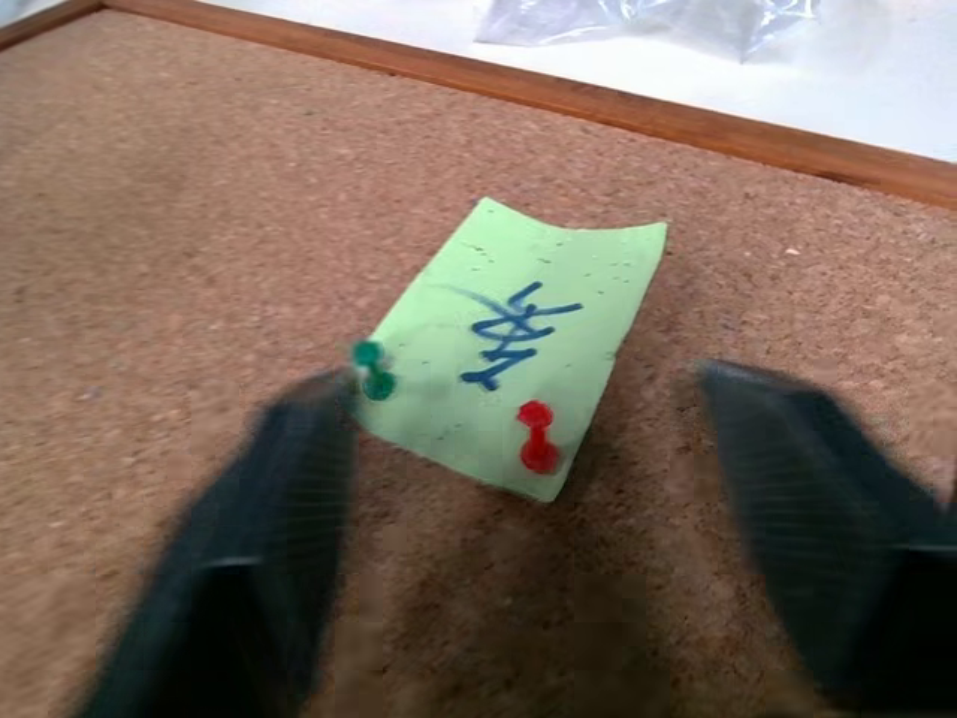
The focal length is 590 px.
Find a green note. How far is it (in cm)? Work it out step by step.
Location: (557, 292)
Opposite edges: (411, 283), (610, 369)
Span in the image = √((610 - 411)² + (369 - 283)²) = 217 px
Real span ≈ 4.8 cm
Depth = focal length × real span / span in the image = 590 × 4.8 / 217 = 13.1 cm
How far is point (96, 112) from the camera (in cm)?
20.5
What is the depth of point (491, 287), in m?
0.133
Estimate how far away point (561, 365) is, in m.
0.117
